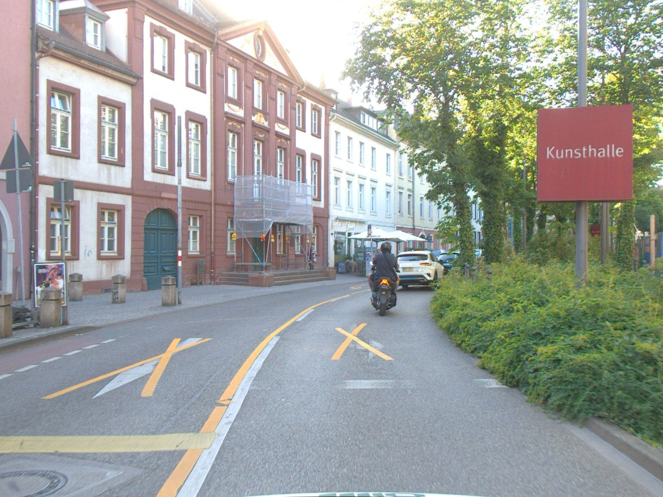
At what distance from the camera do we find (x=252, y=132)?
3403 cm

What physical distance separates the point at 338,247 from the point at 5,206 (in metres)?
29.3

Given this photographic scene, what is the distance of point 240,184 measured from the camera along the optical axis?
32915mm

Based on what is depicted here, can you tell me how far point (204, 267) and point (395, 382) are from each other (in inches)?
922

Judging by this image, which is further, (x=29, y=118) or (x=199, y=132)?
(x=199, y=132)

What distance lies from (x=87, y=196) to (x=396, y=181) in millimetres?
37828

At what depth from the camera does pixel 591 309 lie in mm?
7295

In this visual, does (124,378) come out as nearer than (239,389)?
No

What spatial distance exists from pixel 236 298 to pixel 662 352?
737 inches

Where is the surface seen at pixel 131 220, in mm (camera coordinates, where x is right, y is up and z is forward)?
(-7706, 1045, 25773)

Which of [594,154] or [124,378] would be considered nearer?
[124,378]

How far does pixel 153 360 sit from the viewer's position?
31.2ft

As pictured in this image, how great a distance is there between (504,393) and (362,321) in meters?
7.64

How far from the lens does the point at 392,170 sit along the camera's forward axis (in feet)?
189

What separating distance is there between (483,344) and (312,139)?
33.5 meters

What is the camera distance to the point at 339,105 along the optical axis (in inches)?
1755

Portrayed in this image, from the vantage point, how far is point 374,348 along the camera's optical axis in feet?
33.8

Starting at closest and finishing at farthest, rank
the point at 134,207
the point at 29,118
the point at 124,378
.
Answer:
the point at 124,378 < the point at 29,118 < the point at 134,207

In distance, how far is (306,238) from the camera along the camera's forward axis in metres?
41.0

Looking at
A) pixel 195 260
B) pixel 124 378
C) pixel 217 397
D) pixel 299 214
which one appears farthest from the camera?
pixel 299 214

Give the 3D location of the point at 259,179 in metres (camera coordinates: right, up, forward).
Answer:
(-3.86, 3.53, 35.79)

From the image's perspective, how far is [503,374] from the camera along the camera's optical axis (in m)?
7.71

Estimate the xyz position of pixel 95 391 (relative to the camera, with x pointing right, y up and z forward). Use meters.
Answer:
(-2.63, -1.51, 7.48)
